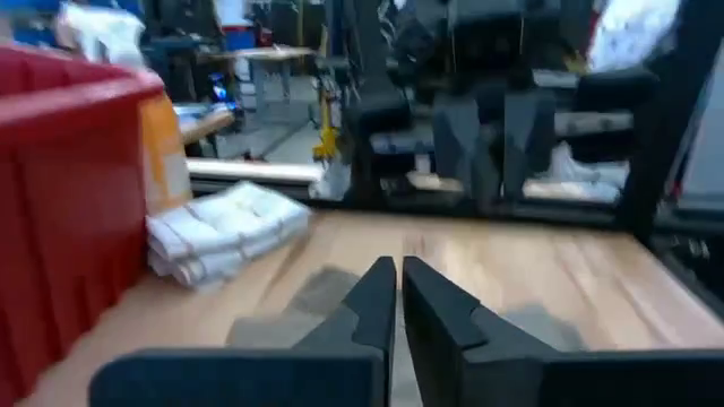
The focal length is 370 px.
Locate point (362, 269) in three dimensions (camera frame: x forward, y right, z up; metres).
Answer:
(0.409, -0.003, -0.069)

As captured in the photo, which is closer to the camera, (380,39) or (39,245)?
(39,245)

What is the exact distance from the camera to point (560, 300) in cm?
36.5

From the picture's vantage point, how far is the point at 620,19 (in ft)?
6.904

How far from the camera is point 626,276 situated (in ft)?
1.319

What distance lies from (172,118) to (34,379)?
0.307 metres

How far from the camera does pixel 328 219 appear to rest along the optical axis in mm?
515

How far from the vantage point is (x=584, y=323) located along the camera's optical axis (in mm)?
333

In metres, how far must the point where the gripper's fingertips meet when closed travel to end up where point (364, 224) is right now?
0.397

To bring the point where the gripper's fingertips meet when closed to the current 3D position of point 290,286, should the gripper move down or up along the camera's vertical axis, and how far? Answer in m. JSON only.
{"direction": "down", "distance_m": 0.063}

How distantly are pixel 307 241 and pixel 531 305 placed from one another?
0.865 ft

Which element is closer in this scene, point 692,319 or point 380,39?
point 692,319

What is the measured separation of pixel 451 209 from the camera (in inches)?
20.43

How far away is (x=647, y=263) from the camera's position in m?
0.423

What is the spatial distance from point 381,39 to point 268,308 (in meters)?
0.355

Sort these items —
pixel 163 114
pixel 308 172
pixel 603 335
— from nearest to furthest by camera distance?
pixel 603 335 → pixel 163 114 → pixel 308 172

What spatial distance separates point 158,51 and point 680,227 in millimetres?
4367

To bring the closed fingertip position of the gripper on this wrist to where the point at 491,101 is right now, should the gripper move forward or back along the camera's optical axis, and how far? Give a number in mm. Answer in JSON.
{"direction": "forward", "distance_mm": 141}

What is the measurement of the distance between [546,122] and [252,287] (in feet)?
0.998

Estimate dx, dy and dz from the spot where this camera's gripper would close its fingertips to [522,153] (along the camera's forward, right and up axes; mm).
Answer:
(112, 85, 52)

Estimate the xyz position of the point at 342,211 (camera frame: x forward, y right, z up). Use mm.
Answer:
(539, -34, -6)

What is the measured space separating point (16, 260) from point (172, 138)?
0.855 feet

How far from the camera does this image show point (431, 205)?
0.521 meters

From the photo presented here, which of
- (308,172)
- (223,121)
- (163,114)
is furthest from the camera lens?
(223,121)

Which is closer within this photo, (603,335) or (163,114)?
(603,335)

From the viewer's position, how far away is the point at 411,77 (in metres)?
0.357

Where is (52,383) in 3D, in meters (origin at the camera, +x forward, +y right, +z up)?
(0.266, -0.229, -0.129)
